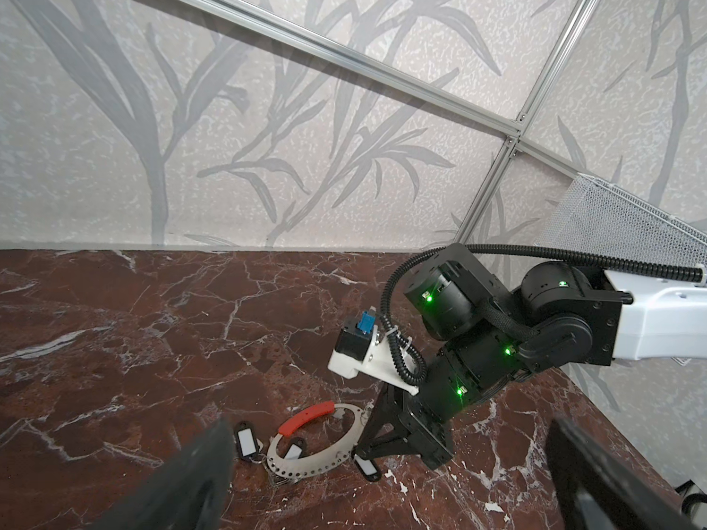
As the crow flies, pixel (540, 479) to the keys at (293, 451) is 38.3 centimetres.
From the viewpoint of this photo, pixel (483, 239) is 96.2 centimetres away.
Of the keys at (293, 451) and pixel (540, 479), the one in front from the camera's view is the keys at (293, 451).
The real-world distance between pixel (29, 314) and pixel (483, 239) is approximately 97.2 centimetres.
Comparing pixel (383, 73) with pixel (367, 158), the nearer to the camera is pixel (383, 73).
